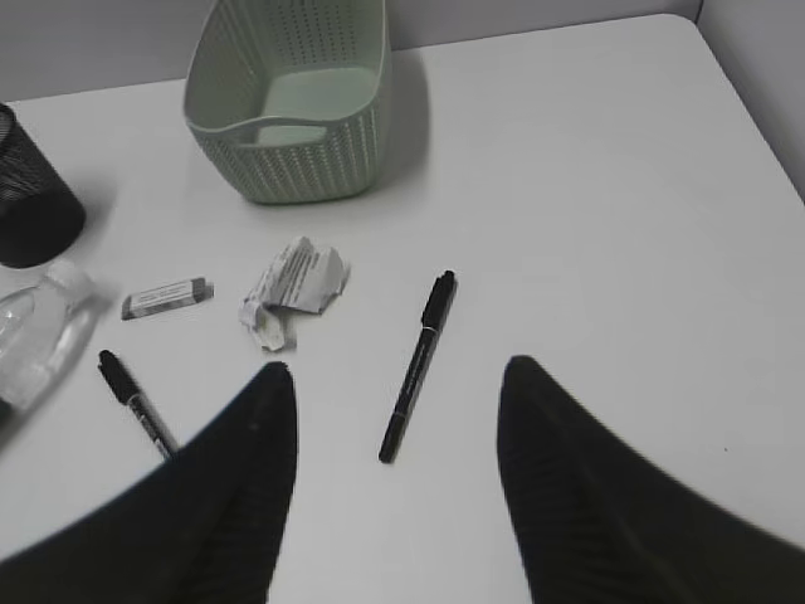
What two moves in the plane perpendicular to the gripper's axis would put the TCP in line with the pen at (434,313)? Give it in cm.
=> right 2.8 centimetres, then down 11.7 centimetres
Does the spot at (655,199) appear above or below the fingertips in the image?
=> above
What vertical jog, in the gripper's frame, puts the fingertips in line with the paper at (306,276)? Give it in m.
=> down 0.099 metres
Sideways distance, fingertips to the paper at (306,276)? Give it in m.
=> left 0.058 metres
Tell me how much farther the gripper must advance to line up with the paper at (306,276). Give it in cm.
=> about 28.7 centimetres
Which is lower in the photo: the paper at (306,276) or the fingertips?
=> the fingertips
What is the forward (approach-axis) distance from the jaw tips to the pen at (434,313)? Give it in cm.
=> about 26.3 centimetres
